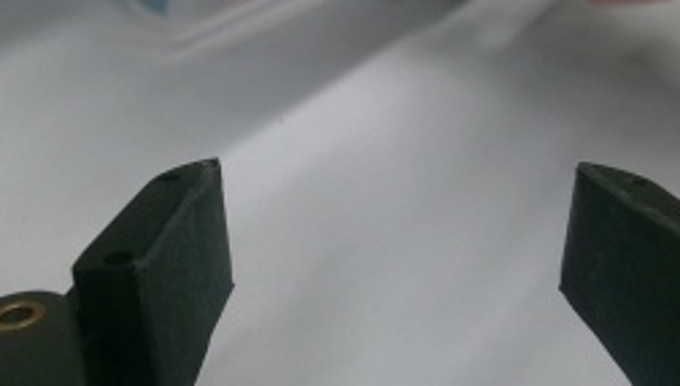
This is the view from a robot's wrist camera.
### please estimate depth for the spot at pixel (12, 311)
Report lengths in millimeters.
74 mm

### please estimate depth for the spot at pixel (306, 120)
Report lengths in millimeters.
190 mm

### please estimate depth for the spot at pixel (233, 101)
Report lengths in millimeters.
186 mm

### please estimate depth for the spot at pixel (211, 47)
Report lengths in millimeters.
194 mm

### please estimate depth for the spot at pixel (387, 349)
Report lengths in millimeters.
159 mm

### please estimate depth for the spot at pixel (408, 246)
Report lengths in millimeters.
177 mm

